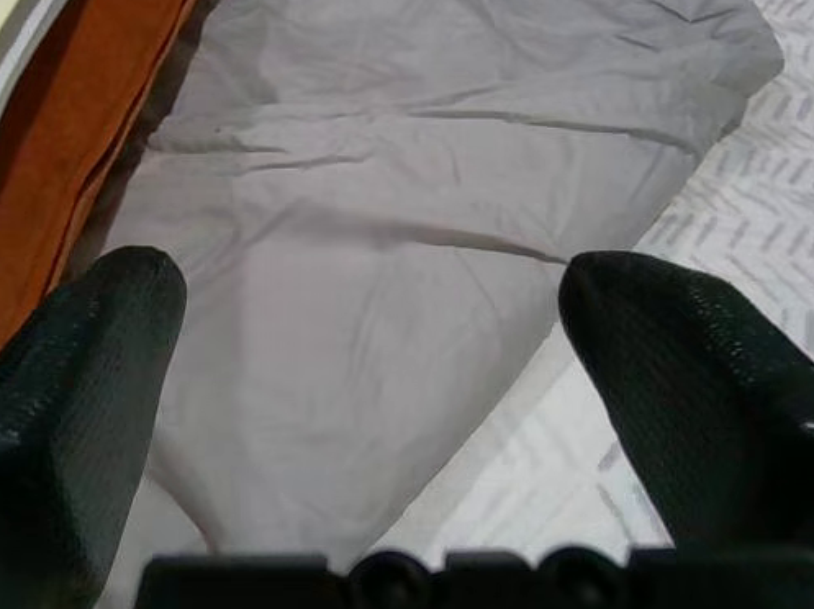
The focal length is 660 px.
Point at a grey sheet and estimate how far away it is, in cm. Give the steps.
Pixel: (433, 135)
Edges: (122, 201), (669, 201)
Size in pixels = 669 - 122 = 547 px
Physical size ~ 31.1 cm
Distance from the camera = focal length * physical size / size in pixels = 660 * 31.1 / 547 = 37.5 cm
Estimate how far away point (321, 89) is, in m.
0.444
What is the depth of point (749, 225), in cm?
43.3
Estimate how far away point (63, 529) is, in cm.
6.3
